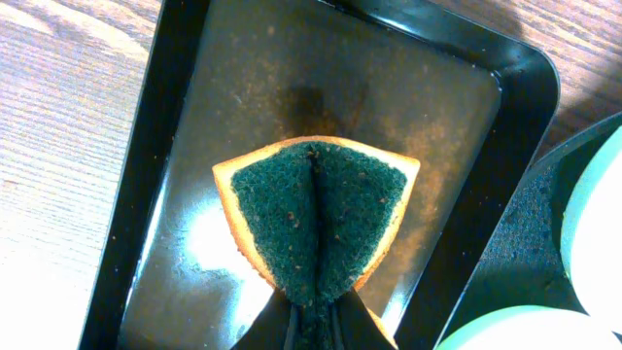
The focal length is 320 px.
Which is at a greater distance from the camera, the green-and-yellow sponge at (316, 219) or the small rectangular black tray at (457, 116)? The small rectangular black tray.
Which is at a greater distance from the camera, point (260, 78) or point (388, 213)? Point (260, 78).
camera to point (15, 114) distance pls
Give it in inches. About 6.9 inches.
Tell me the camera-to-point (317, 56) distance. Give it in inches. About 6.9 inches.
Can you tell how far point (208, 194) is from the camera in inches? About 7.5 inches.
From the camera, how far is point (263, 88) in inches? About 7.0 inches.
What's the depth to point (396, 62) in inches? About 7.0 inches.
